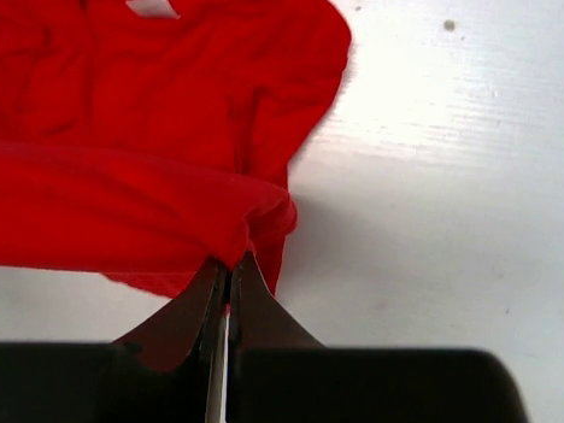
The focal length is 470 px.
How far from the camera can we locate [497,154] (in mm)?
292

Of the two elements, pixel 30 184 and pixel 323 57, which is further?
pixel 323 57

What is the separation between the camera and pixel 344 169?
1.011ft

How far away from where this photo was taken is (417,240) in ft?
1.007

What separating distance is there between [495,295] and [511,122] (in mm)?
107

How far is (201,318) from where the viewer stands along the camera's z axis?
89mm

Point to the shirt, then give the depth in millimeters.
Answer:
[144,107], 319 millimeters

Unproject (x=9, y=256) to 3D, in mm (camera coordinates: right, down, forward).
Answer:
(-111, 18, 184)

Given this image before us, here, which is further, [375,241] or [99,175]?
[375,241]

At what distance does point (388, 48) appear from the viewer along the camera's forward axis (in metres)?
0.294

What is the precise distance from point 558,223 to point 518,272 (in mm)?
37

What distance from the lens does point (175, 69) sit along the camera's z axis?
1.021 ft

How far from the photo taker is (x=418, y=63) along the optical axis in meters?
0.292

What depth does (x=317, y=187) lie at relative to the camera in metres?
0.313

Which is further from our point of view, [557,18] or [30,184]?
[557,18]

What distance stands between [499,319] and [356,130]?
0.150m

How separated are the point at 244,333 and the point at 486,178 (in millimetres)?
253

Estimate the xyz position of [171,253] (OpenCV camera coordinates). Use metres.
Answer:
(-0.040, 0.015, 0.170)
